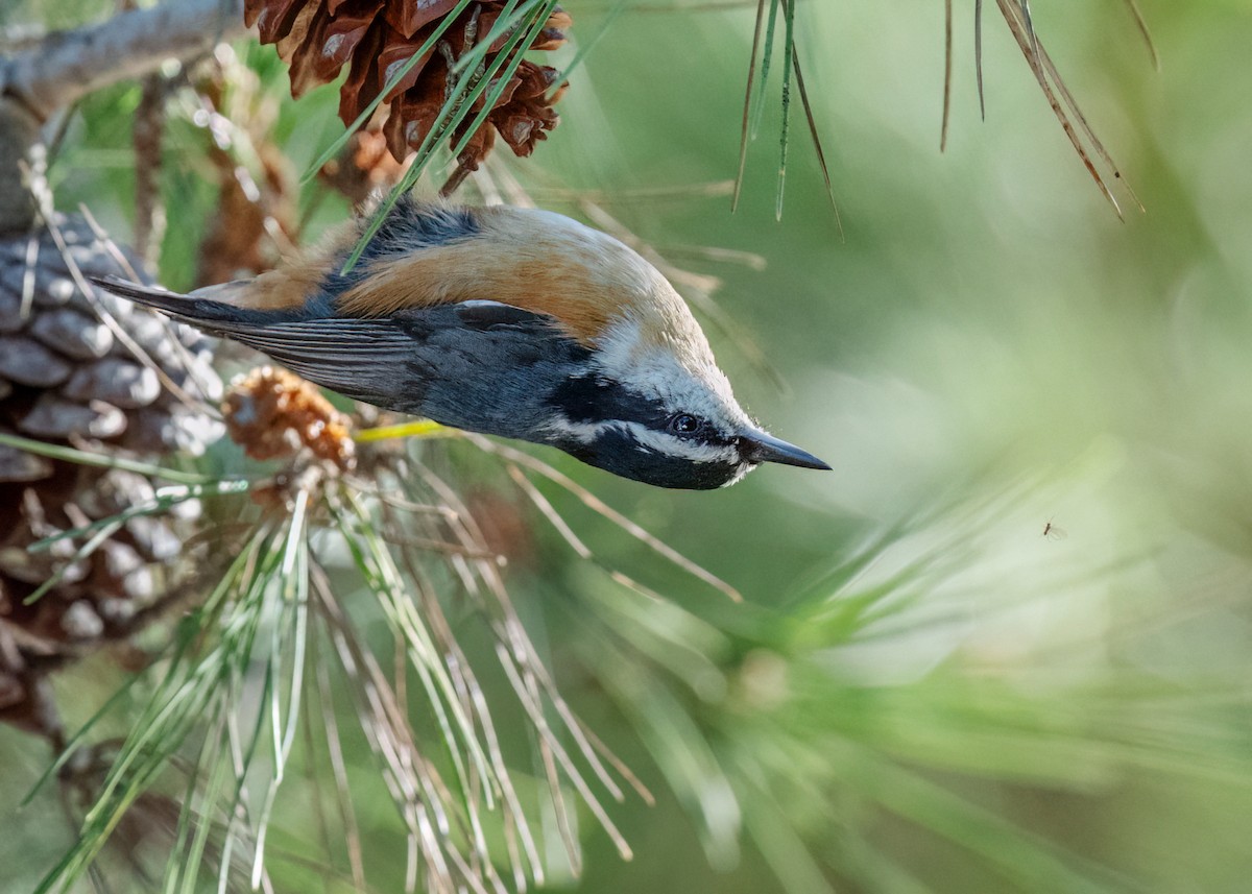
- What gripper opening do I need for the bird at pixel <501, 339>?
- Around 3.4 cm
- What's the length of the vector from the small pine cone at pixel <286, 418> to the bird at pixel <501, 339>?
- Around 3.5 cm
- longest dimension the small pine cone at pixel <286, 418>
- Around 2.0 cm
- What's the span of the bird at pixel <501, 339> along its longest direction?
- Around 11.3 cm
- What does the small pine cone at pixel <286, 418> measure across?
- Around 1.2 cm
